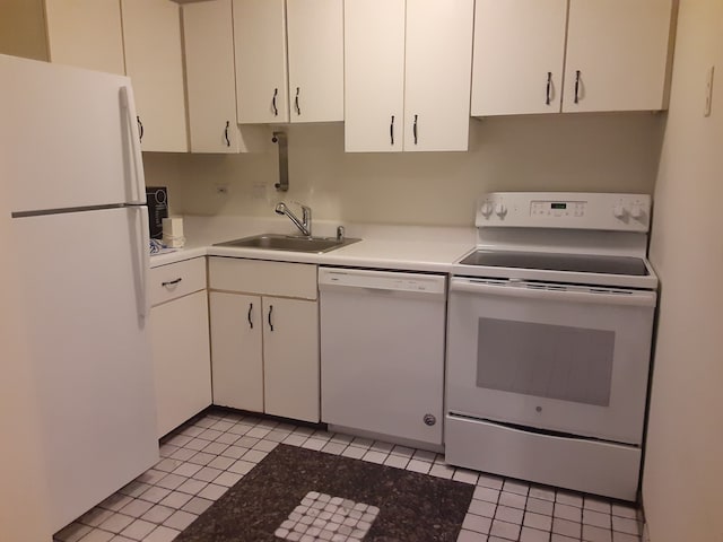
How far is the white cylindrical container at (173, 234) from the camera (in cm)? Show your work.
Edges: (173, 216), (173, 248)
Real size ≈ 16.0 cm
Apparent size = 248 - 216 = 32 px
Focal length ≈ 550 px
Distance from the camera = focal length · real size / apparent size = 550 · 16.0 / 32 = 275.0 cm
